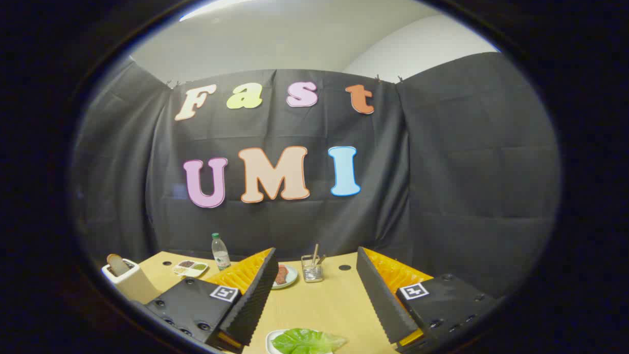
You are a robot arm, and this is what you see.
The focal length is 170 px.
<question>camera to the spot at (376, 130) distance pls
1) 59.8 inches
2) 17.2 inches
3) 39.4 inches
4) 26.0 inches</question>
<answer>3) 39.4 inches</answer>
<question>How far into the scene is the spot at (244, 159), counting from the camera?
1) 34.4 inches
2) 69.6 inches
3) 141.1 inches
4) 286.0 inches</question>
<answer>1) 34.4 inches</answer>
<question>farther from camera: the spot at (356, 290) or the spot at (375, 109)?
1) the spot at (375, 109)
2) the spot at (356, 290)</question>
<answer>1) the spot at (375, 109)</answer>
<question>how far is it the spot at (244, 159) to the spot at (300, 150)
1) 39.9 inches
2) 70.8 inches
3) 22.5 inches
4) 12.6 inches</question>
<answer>4) 12.6 inches</answer>
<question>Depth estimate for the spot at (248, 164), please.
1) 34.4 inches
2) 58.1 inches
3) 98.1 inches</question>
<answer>1) 34.4 inches</answer>
